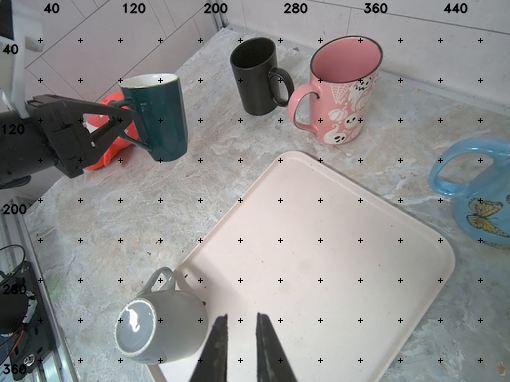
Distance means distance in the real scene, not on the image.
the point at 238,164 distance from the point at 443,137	0.333 m
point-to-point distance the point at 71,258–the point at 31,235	0.151 m
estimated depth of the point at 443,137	0.358 m
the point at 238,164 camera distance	0.419 m
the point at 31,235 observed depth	0.450 m
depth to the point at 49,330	0.336 m
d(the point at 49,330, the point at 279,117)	0.554 m
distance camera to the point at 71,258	0.400 m
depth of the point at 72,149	0.217 m
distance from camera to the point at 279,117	0.453 m
